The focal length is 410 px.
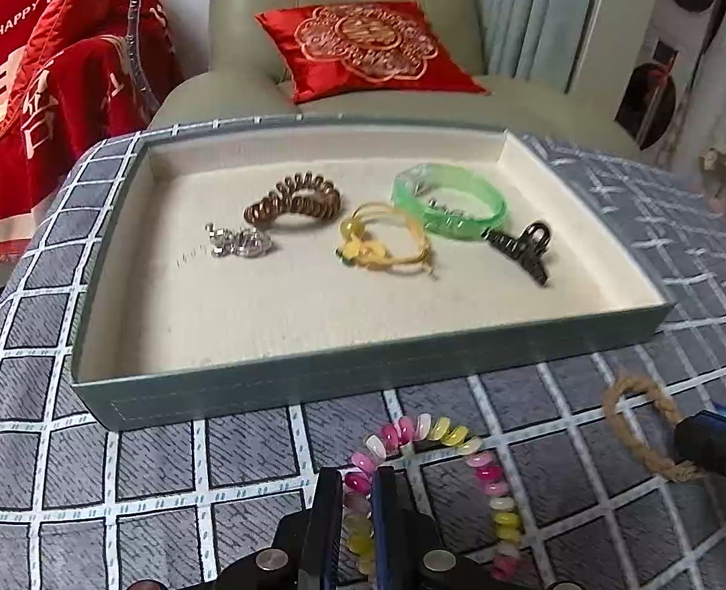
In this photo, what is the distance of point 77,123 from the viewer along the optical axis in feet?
1.89

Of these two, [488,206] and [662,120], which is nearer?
[488,206]

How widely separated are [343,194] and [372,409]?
15.6cm

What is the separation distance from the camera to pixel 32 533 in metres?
0.10

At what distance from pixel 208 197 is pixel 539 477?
0.815 ft

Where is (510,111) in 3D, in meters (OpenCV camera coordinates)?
(0.295, -0.389, 0.757)

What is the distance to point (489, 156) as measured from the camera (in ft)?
1.10

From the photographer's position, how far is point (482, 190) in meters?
0.28

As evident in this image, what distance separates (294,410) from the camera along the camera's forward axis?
0.16 meters

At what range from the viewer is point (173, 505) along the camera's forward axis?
0.12 metres

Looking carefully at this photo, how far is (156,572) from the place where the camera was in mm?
104

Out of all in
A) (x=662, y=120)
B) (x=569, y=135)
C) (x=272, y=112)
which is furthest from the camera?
(x=662, y=120)

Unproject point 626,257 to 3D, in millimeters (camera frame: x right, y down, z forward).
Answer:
(162, -31, 221)

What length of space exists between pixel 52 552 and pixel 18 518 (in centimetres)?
2.4

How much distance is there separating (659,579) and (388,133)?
1.071 feet

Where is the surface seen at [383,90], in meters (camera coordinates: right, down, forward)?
(0.040, -0.407, 0.749)

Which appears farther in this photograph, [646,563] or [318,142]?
[318,142]

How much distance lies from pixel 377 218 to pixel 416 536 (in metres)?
0.20

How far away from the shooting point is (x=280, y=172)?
287 millimetres

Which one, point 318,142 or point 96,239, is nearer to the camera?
point 96,239

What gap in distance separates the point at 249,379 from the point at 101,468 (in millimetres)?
73

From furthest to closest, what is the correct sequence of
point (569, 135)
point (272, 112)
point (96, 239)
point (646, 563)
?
1. point (569, 135)
2. point (272, 112)
3. point (96, 239)
4. point (646, 563)

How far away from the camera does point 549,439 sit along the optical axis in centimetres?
15.7
